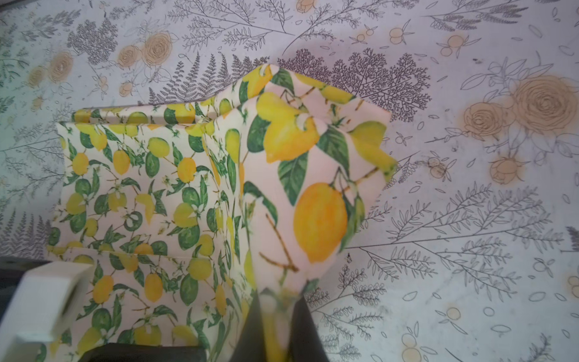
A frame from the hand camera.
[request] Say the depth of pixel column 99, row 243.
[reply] 22.3 cm
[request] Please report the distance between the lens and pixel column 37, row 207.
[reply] 24.6 cm
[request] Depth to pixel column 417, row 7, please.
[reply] 20.1 cm
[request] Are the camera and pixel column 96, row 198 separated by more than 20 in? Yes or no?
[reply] No
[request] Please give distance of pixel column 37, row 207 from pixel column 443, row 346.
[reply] 43.2 cm
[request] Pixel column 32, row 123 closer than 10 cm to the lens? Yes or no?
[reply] No
